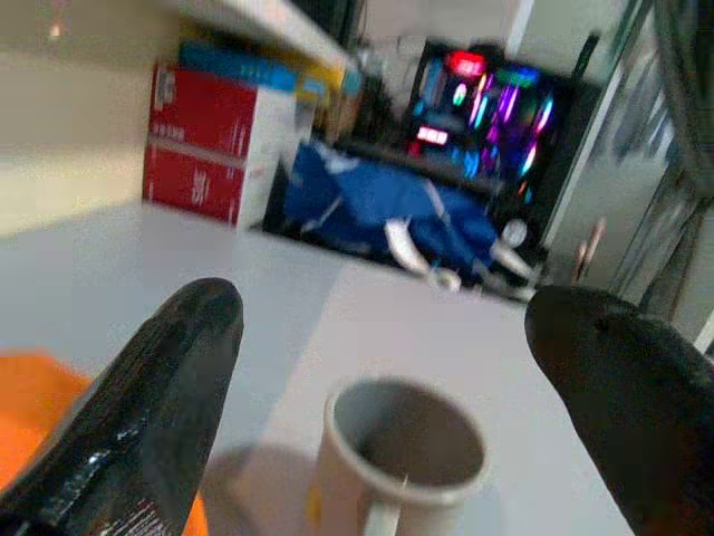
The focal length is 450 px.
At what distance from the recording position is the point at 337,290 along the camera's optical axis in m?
0.531

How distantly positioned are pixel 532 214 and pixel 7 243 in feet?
2.682

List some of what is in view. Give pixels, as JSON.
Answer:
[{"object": "grey mug", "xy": [404, 462]}]

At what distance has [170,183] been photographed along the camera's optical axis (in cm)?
66.2

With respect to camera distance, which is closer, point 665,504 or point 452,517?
point 665,504

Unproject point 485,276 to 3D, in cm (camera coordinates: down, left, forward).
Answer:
(2.2, -20.8, 72.8)

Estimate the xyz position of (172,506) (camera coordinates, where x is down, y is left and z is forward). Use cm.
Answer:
(3.6, 2.7, 6.6)

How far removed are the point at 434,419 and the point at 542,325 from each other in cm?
15.9

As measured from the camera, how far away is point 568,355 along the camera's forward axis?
86mm

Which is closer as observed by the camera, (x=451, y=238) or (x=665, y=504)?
(x=665, y=504)

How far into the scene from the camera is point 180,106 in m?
0.634

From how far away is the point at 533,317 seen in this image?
99 mm

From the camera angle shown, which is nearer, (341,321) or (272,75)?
(341,321)

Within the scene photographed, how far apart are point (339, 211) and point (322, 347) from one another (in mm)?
355

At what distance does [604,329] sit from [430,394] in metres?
0.177

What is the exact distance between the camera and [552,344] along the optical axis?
91 millimetres

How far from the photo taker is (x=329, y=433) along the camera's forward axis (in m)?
0.195

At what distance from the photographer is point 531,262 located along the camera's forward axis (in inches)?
31.85
